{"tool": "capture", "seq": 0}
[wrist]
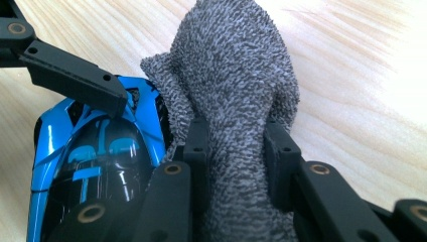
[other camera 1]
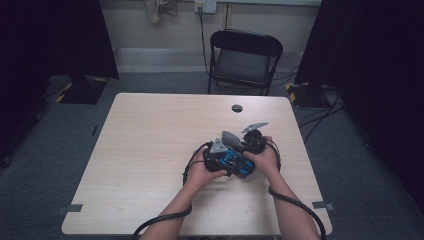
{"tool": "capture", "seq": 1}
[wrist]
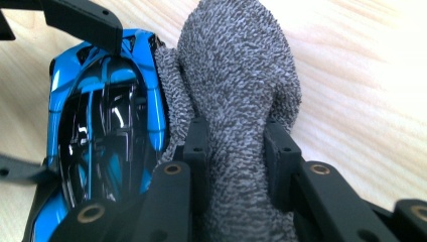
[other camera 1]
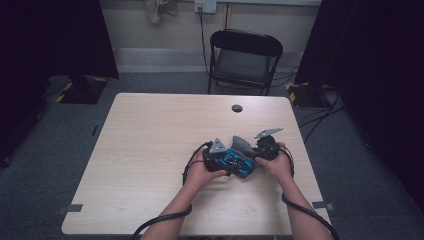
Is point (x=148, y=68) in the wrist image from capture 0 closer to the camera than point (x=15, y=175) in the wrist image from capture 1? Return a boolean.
false

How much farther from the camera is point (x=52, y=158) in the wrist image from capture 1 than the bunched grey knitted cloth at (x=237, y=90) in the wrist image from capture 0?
1.0 inches

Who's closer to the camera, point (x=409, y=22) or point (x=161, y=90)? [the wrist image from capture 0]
point (x=161, y=90)

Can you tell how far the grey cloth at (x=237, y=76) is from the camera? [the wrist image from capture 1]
3.0 inches

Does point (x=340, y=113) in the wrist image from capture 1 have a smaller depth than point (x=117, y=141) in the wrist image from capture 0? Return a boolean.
false

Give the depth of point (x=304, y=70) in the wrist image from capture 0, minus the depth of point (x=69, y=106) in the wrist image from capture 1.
1.4 inches

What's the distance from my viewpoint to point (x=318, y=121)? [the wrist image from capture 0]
5.0 inches

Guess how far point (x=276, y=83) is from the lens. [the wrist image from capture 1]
3.2 inches

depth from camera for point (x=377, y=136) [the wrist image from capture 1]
4.6 inches

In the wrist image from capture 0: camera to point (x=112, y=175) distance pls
3.4 inches

